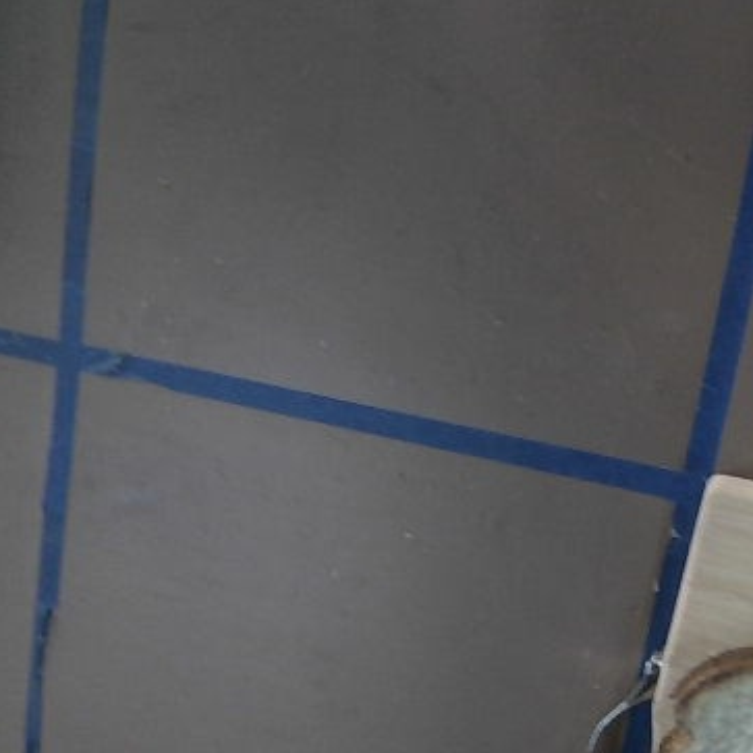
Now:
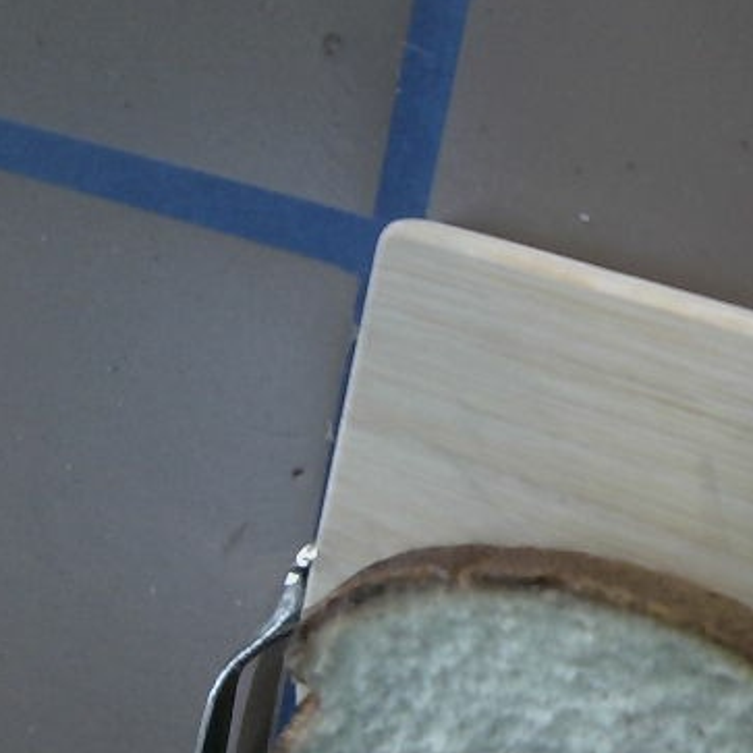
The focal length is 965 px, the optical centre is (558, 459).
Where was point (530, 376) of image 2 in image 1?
out of view
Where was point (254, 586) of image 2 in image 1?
[606, 677]
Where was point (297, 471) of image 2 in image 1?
[633, 609]
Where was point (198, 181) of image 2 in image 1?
[574, 454]
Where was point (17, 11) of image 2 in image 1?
[454, 361]
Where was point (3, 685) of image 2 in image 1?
out of view
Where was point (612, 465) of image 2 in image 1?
out of view
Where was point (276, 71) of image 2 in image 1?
[625, 397]
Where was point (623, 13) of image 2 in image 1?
out of view
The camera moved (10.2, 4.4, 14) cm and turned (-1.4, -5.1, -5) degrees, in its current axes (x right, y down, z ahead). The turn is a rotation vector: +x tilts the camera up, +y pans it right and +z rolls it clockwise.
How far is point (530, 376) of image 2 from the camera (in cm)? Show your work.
In image 1: out of view, so can't triangulate
Estimated depth: about 15.5 cm
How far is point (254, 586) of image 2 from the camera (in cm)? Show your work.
In image 1: (606, 677)
Lens distortion: small
With the camera's turn undone = (606, 677) rotated by (1.4, 5.1, 5) degrees = (674, 661)
Shift in x = 674 - 254 = 420 px
Pixels from centre = 674 - 558 = 116 px
Depth = (focal length * move right - pixels from centre * move ahead) / shift = (965 * 10.2 - 116 * 14) / 420 = (9843 - 1624) / 420 = 8219 / 420 = 19.6 cm
